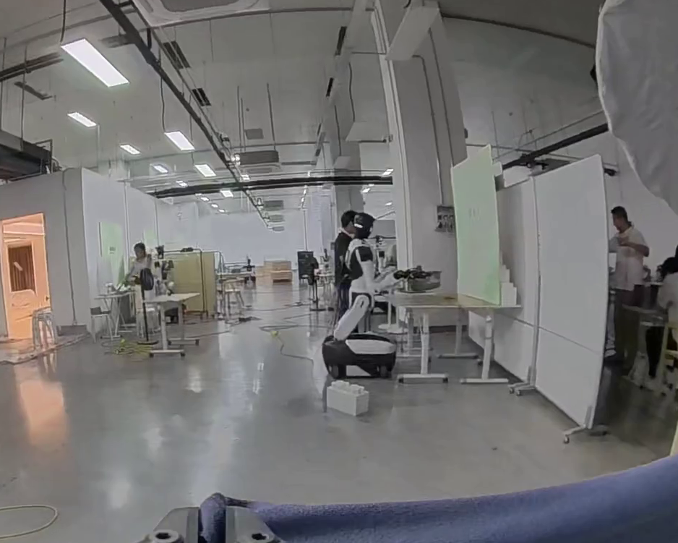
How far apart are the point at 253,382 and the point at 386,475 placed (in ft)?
6.72

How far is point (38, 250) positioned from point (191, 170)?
320.5cm

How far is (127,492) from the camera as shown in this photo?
5.759 feet

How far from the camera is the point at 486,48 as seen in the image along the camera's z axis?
6519mm

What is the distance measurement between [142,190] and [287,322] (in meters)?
3.68

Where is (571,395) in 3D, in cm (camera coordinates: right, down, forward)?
(177.3, 80.9, 272.7)

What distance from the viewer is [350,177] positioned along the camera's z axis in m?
7.31

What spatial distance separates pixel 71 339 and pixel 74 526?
520.3 cm

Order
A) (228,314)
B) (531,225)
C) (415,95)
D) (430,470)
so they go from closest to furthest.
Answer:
(430,470)
(531,225)
(415,95)
(228,314)

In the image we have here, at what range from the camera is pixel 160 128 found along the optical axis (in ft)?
23.01

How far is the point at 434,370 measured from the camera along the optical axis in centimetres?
413.5

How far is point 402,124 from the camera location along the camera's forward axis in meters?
5.86

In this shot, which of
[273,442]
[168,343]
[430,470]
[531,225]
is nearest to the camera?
[430,470]

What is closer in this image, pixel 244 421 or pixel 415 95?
pixel 244 421

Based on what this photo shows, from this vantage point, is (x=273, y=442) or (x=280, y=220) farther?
(x=280, y=220)

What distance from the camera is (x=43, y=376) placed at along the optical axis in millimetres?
3735

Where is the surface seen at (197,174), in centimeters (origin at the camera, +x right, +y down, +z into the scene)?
(-255.0, -188.1, 733.2)

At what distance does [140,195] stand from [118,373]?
163.06 inches

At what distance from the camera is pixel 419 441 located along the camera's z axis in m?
2.56

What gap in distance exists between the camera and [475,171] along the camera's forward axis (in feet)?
13.34

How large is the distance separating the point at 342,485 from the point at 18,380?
3.94m

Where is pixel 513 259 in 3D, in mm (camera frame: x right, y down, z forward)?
(1679, -156, 3817)

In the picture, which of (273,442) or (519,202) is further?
(519,202)
